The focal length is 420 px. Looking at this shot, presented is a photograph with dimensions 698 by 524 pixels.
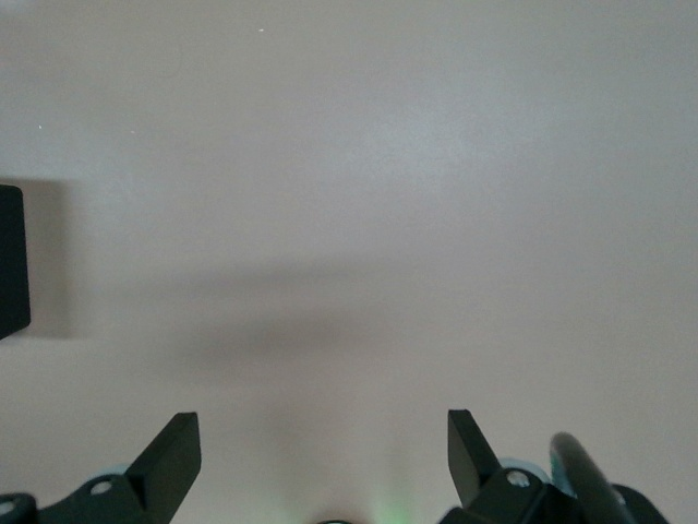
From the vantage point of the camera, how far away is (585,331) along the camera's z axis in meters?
0.647

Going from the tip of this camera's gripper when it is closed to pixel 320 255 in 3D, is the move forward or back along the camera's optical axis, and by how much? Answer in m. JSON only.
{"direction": "forward", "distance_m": 0.482}

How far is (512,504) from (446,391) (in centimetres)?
60.8

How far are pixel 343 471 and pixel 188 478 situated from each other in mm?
632

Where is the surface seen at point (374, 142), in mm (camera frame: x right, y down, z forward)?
(33, -176, 614)

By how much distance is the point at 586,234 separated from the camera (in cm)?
62.3

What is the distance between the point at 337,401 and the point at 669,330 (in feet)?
1.726

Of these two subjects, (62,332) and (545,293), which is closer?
(545,293)

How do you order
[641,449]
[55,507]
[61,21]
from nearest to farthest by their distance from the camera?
[55,507]
[61,21]
[641,449]

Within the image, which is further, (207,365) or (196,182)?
(207,365)

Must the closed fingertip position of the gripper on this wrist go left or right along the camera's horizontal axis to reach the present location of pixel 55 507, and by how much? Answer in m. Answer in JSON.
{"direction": "left", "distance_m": 0.064}

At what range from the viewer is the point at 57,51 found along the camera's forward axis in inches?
24.08

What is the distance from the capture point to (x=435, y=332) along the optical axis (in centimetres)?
65.8

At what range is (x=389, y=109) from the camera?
1.987 feet

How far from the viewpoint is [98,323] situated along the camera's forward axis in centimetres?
67.9

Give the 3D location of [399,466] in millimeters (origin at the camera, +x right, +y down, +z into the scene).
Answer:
(80, 338, 699)

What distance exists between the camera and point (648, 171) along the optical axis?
1.982 feet

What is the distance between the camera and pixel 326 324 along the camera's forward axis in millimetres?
664

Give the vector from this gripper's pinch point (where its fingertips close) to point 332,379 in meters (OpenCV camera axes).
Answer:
(-0.021, 0.126, 0.515)

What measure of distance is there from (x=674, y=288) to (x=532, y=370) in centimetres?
24.2

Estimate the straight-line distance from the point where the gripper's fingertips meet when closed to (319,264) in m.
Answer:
0.490

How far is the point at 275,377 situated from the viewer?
2.240 feet

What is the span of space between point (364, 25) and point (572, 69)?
0.974 ft

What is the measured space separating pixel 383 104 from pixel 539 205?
0.893 ft

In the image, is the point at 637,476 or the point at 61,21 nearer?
the point at 61,21

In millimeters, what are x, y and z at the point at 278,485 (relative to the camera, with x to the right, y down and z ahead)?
(-125, 377, 715)

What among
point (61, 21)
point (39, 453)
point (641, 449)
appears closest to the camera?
point (61, 21)
